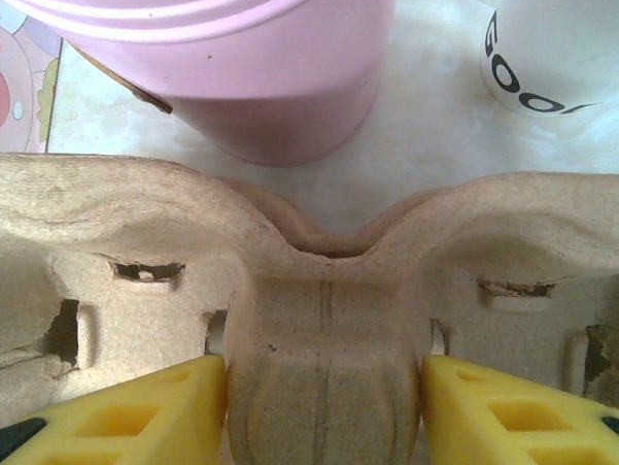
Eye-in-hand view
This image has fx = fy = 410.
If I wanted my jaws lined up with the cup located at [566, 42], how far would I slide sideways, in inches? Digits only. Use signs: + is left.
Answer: -3.3
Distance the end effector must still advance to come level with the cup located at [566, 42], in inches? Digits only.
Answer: 3.1
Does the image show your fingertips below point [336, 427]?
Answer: no
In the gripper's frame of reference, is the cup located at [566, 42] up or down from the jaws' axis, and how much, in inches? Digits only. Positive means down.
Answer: -2.7
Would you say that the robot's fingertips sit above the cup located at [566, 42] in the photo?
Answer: no
